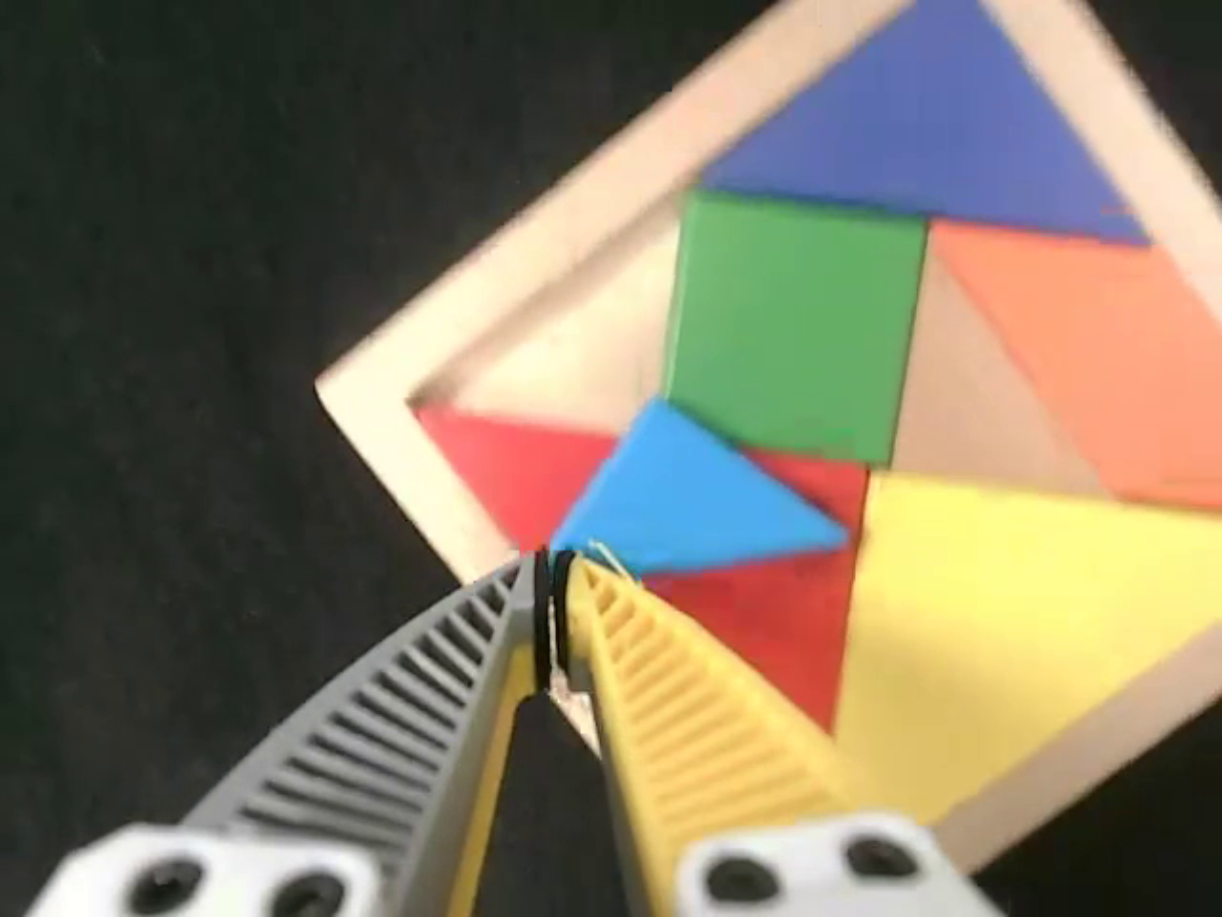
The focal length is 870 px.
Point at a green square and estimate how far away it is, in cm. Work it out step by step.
Pixel: (791, 327)
Endpoints: (775, 449), (808, 205)
Size in pixels = sqrt((808 - 775)^2 + (449 - 205)^2) = 246 px
Real size ≈ 3.7 cm
Depth = focal length * real size / size in pixels = 870 * 3.7 / 246 = 13.1 cm
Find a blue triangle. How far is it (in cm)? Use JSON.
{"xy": [692, 501], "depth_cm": 12.8}
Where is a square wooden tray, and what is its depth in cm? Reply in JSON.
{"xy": [367, 405], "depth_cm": 13.5}
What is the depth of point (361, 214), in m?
0.14
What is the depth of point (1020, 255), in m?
0.13
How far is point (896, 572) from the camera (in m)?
0.13
